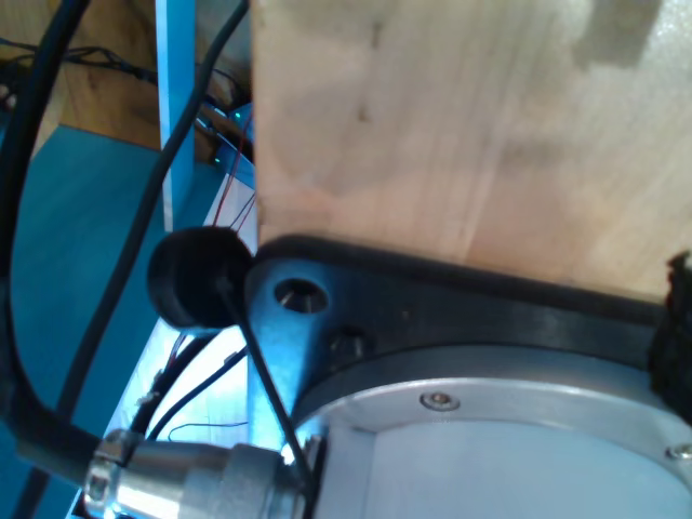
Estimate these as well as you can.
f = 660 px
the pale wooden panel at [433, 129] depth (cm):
11.2
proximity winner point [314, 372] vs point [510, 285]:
point [510, 285]
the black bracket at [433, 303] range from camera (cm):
13.6
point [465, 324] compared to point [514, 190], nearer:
point [514, 190]
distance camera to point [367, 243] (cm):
13.5
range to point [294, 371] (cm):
16.5
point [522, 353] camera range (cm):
13.3
